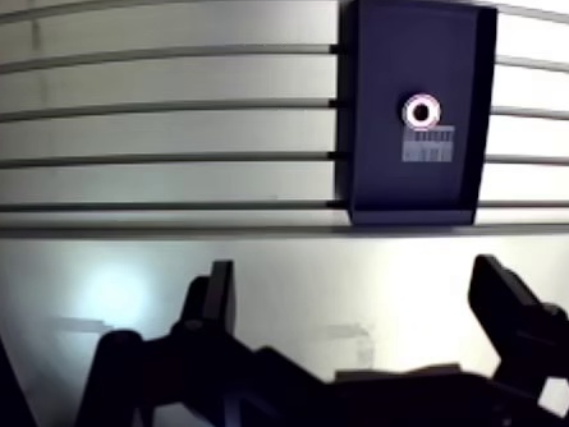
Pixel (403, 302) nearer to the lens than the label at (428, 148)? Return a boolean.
False

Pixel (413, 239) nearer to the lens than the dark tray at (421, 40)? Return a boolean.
False

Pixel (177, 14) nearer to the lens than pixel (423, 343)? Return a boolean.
True

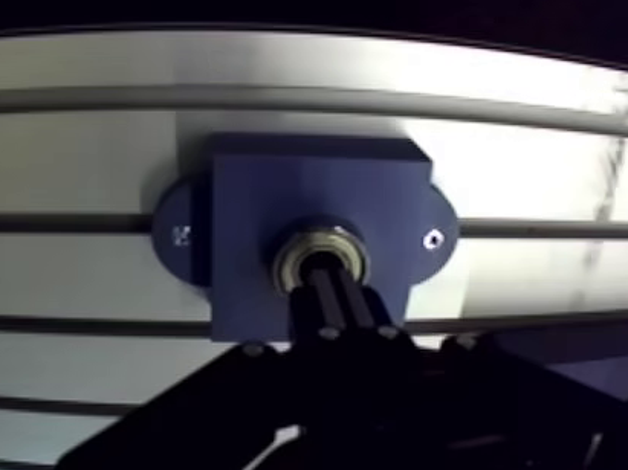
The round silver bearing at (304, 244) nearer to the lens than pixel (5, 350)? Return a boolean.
True

